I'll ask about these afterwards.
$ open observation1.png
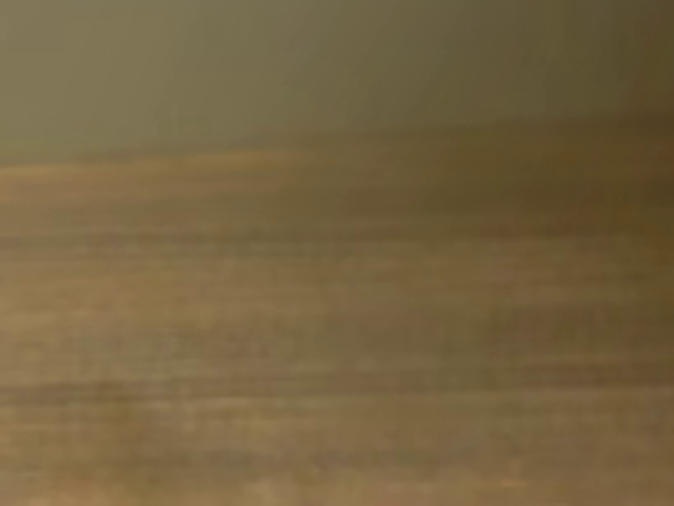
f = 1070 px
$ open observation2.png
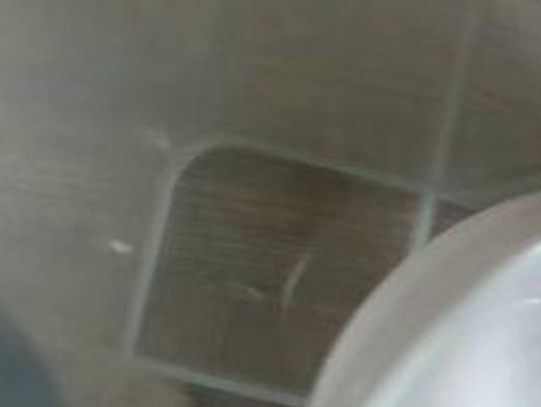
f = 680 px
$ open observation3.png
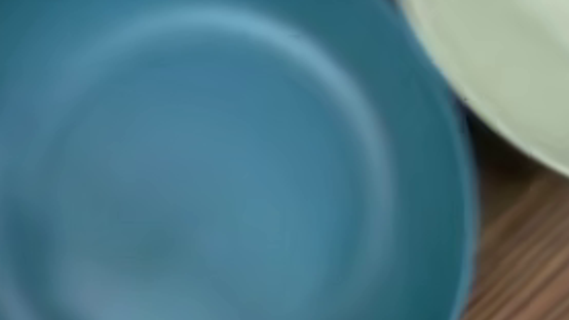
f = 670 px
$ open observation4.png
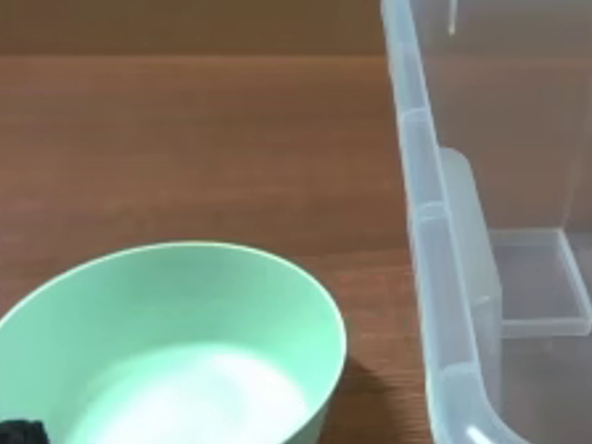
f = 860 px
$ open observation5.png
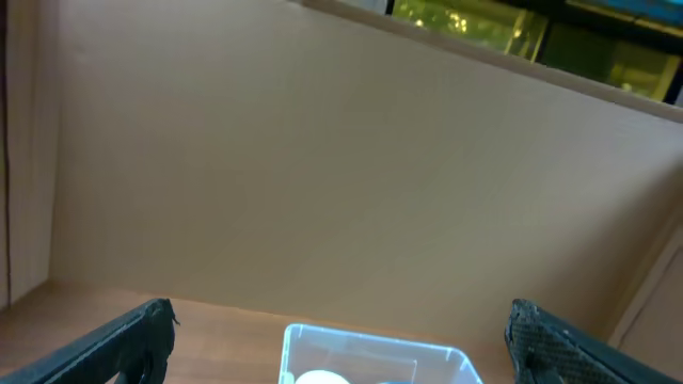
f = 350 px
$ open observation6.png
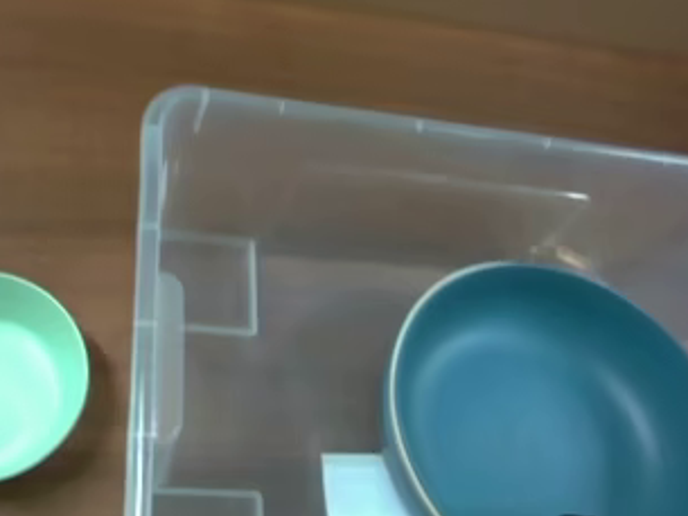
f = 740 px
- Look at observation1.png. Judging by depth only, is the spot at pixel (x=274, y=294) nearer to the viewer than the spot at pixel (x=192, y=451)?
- Nope.
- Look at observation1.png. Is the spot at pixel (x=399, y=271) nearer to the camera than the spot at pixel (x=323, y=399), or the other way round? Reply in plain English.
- Of the spot at pixel (x=323, y=399) and the spot at pixel (x=399, y=271), the lower depth value goes to the spot at pixel (x=323, y=399).
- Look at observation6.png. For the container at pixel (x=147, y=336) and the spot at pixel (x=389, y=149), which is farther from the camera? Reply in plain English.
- Of the container at pixel (x=147, y=336) and the spot at pixel (x=389, y=149), the one with the larger depth is the spot at pixel (x=389, y=149).
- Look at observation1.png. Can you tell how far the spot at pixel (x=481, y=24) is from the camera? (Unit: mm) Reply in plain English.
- Judging by eye, the spot at pixel (x=481, y=24) is 619 mm from the camera.
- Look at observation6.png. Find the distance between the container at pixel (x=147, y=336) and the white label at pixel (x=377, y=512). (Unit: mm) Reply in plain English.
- distance from the container at pixel (x=147, y=336) to the white label at pixel (x=377, y=512) is roughly 209 mm
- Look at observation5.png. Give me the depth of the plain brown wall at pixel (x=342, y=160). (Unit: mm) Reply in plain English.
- From the lens, the plain brown wall at pixel (x=342, y=160) is about 801 mm away.
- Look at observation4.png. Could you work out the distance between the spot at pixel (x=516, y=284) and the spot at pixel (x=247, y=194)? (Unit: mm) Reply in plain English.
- The distance of the spot at pixel (x=516, y=284) from the spot at pixel (x=247, y=194) is about 156 mm.
